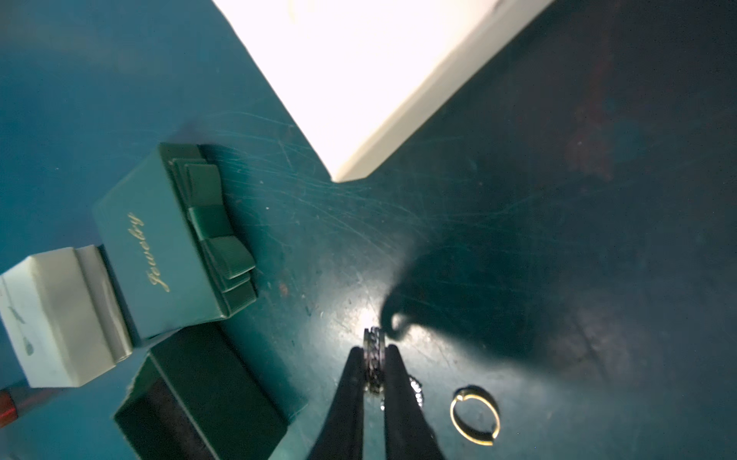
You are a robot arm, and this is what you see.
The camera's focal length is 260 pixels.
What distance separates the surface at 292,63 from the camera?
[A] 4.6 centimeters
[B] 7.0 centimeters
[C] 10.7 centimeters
[B] 7.0 centimeters
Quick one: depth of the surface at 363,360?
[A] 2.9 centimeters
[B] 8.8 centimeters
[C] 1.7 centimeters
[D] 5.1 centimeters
[B] 8.8 centimeters
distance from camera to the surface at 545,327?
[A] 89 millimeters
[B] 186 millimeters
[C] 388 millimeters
[A] 89 millimeters
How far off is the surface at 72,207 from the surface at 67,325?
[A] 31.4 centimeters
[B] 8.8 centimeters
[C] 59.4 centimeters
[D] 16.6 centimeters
[B] 8.8 centimeters
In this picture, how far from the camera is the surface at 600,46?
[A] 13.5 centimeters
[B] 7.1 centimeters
[B] 7.1 centimeters
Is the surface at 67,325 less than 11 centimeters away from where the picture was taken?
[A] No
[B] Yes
[A] No
